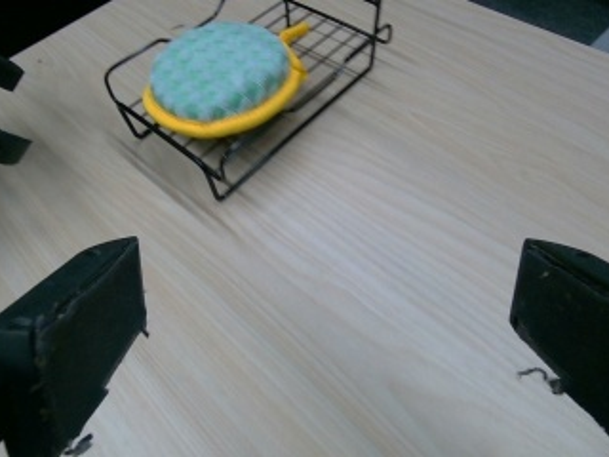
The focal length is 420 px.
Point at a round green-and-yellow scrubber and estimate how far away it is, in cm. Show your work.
Pixel: (227, 71)
Endpoints: (151, 78), (301, 82)
Span in pixels = √((301 - 151)² + (82 - 78)²) = 150 px
True span ≈ 11.3 cm
Depth = focal length × true span / span in pixels = 420 × 11.3 / 150 = 31.6 cm
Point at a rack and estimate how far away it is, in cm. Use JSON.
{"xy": [337, 46], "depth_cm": 40.5}
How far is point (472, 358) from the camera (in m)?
0.246
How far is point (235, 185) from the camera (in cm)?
32.6
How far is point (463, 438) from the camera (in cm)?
22.5
